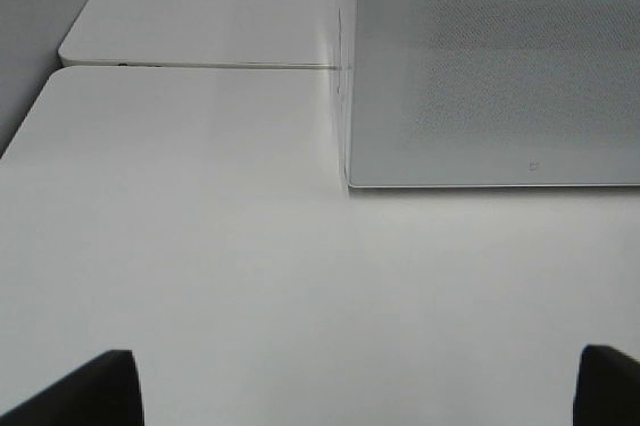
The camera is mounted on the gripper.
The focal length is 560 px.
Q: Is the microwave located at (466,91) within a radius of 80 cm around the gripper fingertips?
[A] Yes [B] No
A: [A]
